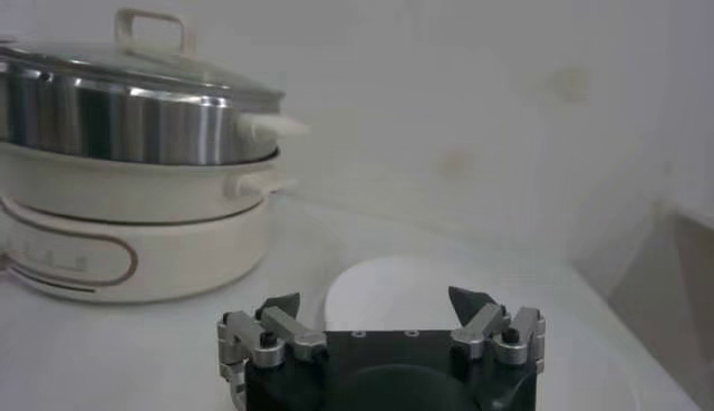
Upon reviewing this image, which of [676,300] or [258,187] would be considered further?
[676,300]

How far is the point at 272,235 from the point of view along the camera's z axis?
1.908 feet

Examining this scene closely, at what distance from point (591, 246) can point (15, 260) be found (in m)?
0.853

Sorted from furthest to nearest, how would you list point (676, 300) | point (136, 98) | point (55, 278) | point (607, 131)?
point (676, 300)
point (607, 131)
point (55, 278)
point (136, 98)

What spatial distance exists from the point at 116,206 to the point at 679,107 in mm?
823

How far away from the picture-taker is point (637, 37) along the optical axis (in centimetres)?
59.4

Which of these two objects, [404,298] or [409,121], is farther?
[409,121]

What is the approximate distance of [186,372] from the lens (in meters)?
0.301

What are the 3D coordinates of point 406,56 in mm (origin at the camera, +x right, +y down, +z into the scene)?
(86, -284, 669)

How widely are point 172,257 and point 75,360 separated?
10.7 cm

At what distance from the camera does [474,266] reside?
0.599 m

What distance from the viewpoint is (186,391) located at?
28.4cm

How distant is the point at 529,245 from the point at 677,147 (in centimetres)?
29.3

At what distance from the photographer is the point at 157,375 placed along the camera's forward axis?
0.959 feet

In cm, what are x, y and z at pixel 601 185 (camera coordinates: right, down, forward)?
(44.4, -4.8, 66.8)

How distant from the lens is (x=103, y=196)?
1.021ft

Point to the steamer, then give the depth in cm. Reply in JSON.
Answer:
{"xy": [124, 124], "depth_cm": 29.8}

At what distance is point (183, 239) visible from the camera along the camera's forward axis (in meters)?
0.351
